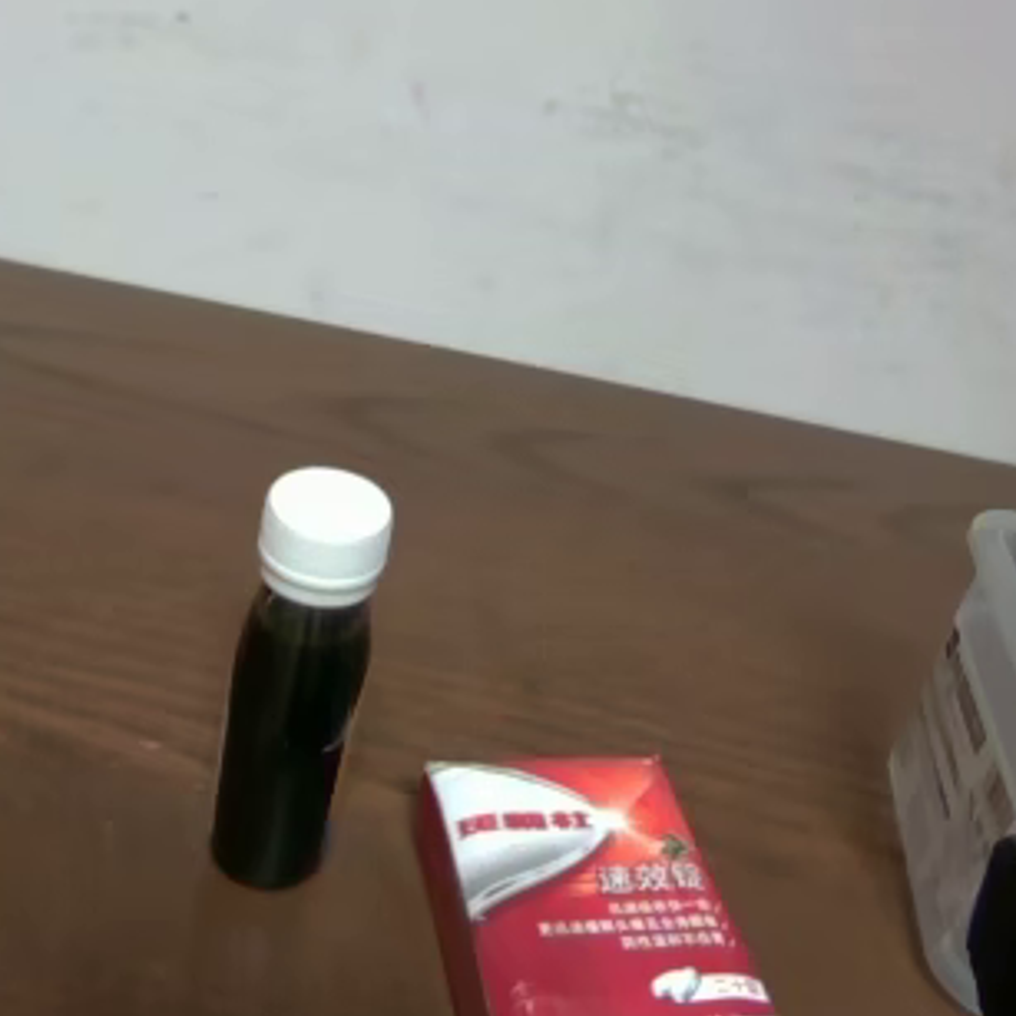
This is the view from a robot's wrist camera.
Does the bottle at 302,663 have a width larger than 6cm? (yes/no)

No.

Checking: how far is the red carton at 610,997 from my camera right now? Tell me briefly.

24.4cm from the camera.

